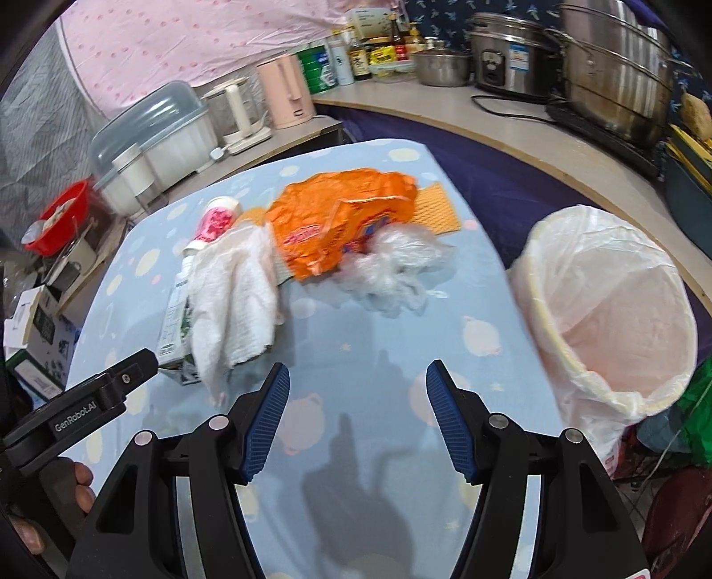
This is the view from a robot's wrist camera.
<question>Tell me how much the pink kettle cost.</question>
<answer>Can't tell from a photo.</answer>
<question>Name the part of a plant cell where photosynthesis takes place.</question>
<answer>Photosynthesis takes place in the chloroplasts.</answer>
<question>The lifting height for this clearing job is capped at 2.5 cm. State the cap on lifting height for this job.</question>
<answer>The lifting height is capped at 2.5 cm.</answer>
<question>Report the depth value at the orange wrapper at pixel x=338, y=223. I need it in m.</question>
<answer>0.196 m.</answer>
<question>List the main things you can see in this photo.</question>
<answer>There is a dotted table with a crumpled orange wrapper, a clear plastic bag, a white cloth and a cup, plus a lined bin, metal pots, a pink kettle and a red basin.</answer>
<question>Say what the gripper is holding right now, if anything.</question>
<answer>Nothing; the jaws are open.</answer>
